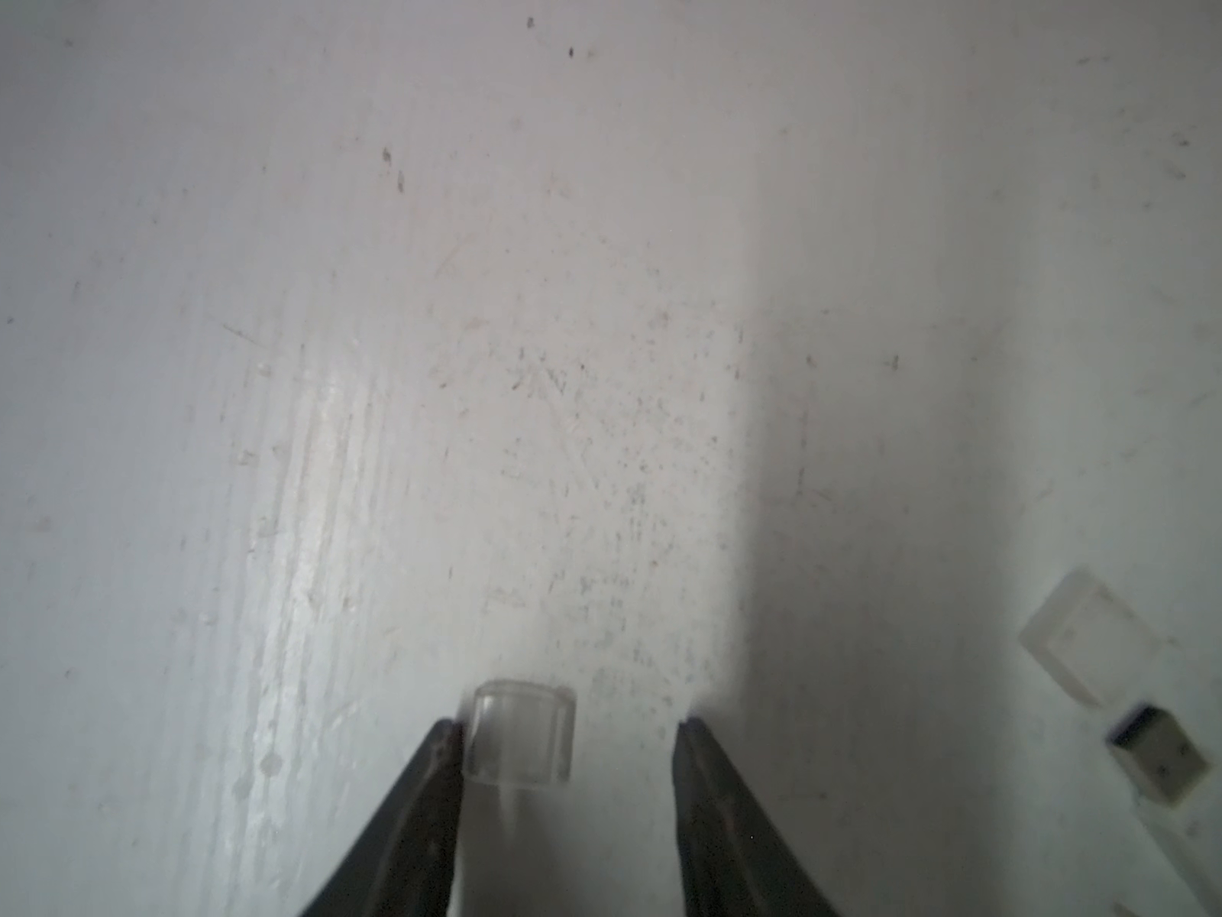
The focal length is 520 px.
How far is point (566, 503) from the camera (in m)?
0.10
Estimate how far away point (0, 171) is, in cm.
10.5
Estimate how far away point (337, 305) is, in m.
0.11
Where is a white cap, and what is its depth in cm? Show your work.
Pixel: (1087, 642)
Edge pixels: (1044, 601), (1138, 686)
Apparent span = sqrt((1138 - 1044)**2 + (686 - 601)**2) = 127 px
Physical span ~ 2.5 cm
Depth = focal length * physical span / apparent span = 520 * 2.5 / 127 = 10.2 cm
